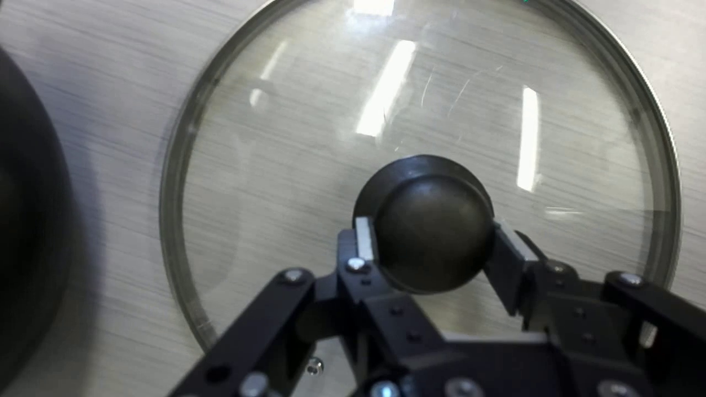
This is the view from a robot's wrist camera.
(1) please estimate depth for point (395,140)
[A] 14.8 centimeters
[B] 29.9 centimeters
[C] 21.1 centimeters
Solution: [C] 21.1 centimeters
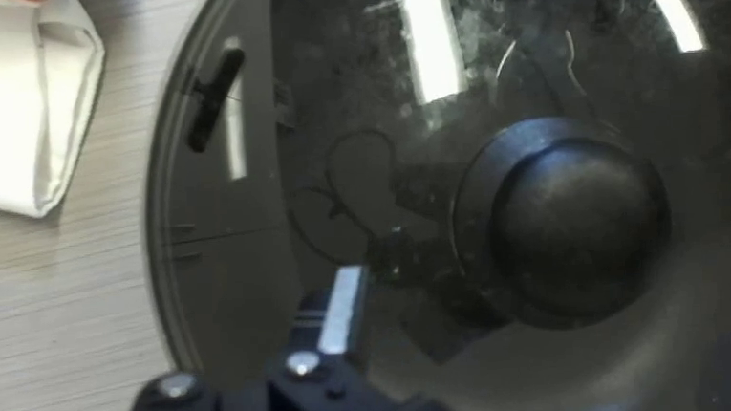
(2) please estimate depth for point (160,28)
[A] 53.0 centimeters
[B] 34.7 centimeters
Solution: [B] 34.7 centimeters
